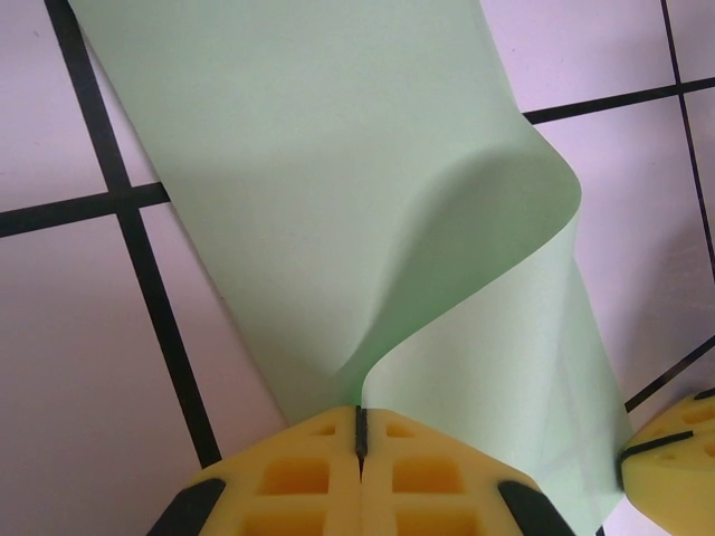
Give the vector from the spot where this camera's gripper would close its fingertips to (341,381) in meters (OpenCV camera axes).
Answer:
(-0.005, -0.010, 0.003)

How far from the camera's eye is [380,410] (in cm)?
8.9

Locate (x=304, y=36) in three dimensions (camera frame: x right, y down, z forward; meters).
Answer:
(-0.011, -0.052, 0.098)

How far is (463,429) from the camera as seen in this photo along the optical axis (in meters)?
0.105

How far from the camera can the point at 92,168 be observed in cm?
7.8

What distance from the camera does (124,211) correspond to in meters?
0.080

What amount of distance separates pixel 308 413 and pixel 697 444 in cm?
11.9

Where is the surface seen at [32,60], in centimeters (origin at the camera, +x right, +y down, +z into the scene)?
(-5.5, -3.6, 7.4)

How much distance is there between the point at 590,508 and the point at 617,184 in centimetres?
10.6

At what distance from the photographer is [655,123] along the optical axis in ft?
0.529

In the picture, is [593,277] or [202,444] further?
[593,277]

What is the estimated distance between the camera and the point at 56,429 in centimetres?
7.4

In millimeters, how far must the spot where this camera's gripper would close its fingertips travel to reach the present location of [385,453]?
23

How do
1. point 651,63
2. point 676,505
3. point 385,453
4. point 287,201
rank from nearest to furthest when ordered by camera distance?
point 385,453 < point 287,201 < point 676,505 < point 651,63

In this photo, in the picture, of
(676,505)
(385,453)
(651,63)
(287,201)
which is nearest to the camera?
(385,453)

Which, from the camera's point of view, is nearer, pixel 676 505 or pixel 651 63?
pixel 676 505

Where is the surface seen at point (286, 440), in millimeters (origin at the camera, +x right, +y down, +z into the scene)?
(-12, 29, 76)

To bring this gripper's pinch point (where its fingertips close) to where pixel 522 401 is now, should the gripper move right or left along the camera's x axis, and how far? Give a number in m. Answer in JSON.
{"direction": "right", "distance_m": 0.041}

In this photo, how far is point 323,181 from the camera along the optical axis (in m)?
0.097

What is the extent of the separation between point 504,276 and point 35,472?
0.343ft

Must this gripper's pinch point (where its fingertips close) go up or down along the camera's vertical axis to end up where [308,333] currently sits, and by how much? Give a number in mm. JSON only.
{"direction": "up", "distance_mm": 21}

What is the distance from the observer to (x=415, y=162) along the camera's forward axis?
109 millimetres

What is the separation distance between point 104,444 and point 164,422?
10 mm

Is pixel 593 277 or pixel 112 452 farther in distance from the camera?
pixel 593 277

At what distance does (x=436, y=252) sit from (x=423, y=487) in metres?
0.056

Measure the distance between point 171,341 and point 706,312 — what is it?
19.7cm

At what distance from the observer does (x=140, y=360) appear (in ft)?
0.264
